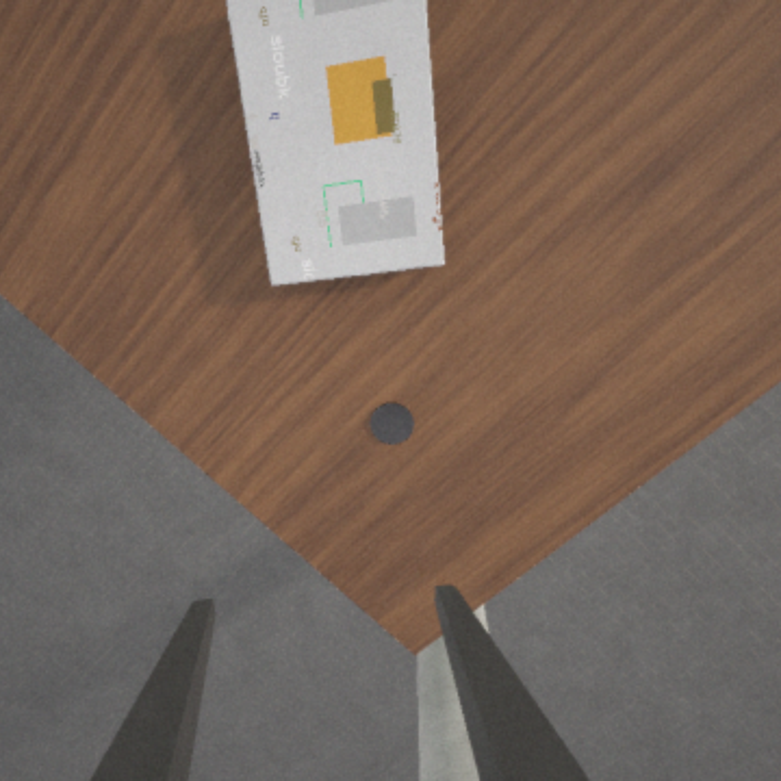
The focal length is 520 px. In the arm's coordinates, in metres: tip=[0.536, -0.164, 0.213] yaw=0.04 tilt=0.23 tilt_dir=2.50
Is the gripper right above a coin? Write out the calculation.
Coin: pixel (391, 424)
Spot straight below the gripper: (361, 443)
Offset right in the image ≈ 0.014 m
Offset up in the image ≈ 0.011 m
Image right, in the arm's axes = (cos(yaw), sin(yaw)) = (cos(0.04), sin(0.04)) = (0.999, 0.040)
Image up, in the arm's axes = (-sin(yaw), cos(yaw)) = (-0.040, 0.999)
Move = offset right × image right + offset up × image up = 0.014 × (0.999, 0.040) + 0.011 × (-0.040, 0.999) = (0.014, 0.012) m
Target = tip + move = (0.536, -0.164) + (0.014, 0.012) = (0.550, -0.152) m
Distance to move = √(0.014² + 0.012²) = 0.018 m
Lined up (within 0.02 m)? 0.018 < 0.02, so yes
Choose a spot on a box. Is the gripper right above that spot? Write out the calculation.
Box: pixel (339, 135)
Spot straight below the gripper: (361, 443)
Offset right in the image ≈ -0.005 m
Offset up in the image ≈ 0.132 m
Image right, in the arm's axes = (cos(yaw), sin(yaw)) = (cos(0.04), sin(0.04)) = (0.999, 0.040)
Image up, in the arm's axes = (-sin(yaw), cos(yaw)) = (-0.040, 0.999)
Move = offset right × image right + offset up × image up = -0.005 × (0.999, 0.040) + 0.132 × (-0.040, 0.999) = (-0.010, 0.132) m
Target = tip + move = (0.536, -0.164) + (-0.010, 0.132) = (0.526, -0.032) m
Distance to move = √((-0.010)² + 0.132²) = 0.132 m
Lined up (within 0.02 m)? 0.132 ≥ 0.02, so no
